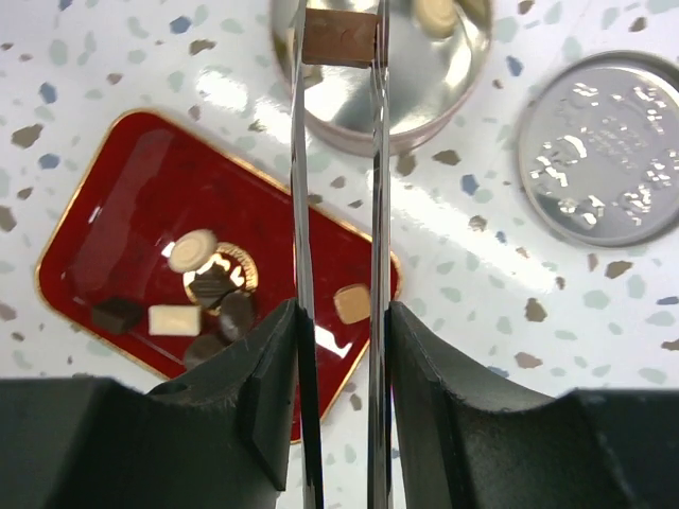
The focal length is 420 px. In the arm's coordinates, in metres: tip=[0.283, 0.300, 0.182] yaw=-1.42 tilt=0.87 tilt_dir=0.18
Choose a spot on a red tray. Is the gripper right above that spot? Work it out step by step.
Red tray: at (107, 213)
Where the gripper would land: (355, 283)
Error right in the picture ~ -0.189 m
Error up in the picture ~ 0.054 m
Picture right, in the arm's axes = (cos(yaw), sin(yaw)) = (cos(-1.42), sin(-1.42)) = (0.150, -0.989)
Picture up, in the arm's axes = (-sin(yaw), cos(yaw)) = (0.989, 0.150)
Move = error right * picture right + error up * picture up = -0.189 * (0.150, -0.989) + 0.054 * (0.989, 0.150) = (0.025, 0.195) m
Goal = tip + move = (0.283, 0.300) + (0.025, 0.195) = (0.308, 0.495) m
Length of the move = sqrt(0.025**2 + 0.195**2) = 0.197 m
Lined up (within 0.02 m)? 0.197 >= 0.02, so no
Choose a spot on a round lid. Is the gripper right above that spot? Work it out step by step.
Round lid: at (610, 133)
Where the gripper would land: (355, 283)
Error right in the picture ~ 0.187 m
Error up in the picture ~ 0.110 m
Picture right, in the arm's axes = (cos(yaw), sin(yaw)) = (cos(-1.42), sin(-1.42)) = (0.150, -0.989)
Picture up, in the arm's axes = (-sin(yaw), cos(yaw)) = (0.989, 0.150)
Move = error right * picture right + error up * picture up = 0.187 * (0.150, -0.989) + 0.110 * (0.989, 0.150) = (0.137, -0.168) m
Goal = tip + move = (0.283, 0.300) + (0.137, -0.168) = (0.420, 0.132) m
Length of the move = sqrt(0.137**2 + (-0.168)**2) = 0.217 m
Lined up (within 0.02 m)? 0.217 >= 0.02, so no
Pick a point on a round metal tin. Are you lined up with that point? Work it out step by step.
Round metal tin: at (446, 85)
Where the gripper would land: (355, 283)
Error right in the picture ~ 0.068 m
Error up in the picture ~ 0.145 m
Picture right, in the arm's axes = (cos(yaw), sin(yaw)) = (cos(-1.42), sin(-1.42)) = (0.150, -0.989)
Picture up, in the arm's axes = (-sin(yaw), cos(yaw)) = (0.989, 0.150)
Move = error right * picture right + error up * picture up = 0.068 * (0.150, -0.989) + 0.145 * (0.989, 0.150) = (0.154, -0.046) m
Goal = tip + move = (0.283, 0.300) + (0.154, -0.046) = (0.437, 0.254) m
Length of the move = sqrt(0.154**2 + (-0.046)**2) = 0.161 m
Lined up (within 0.02 m)? 0.161 >= 0.02, so no
